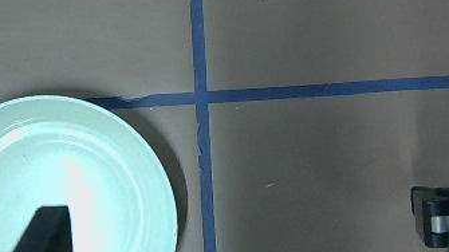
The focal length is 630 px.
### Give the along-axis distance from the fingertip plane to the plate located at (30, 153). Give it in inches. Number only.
12.6

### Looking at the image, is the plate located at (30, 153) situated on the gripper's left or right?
left

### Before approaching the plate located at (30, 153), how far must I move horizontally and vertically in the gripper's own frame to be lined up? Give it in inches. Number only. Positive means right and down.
-6.5, 3.8

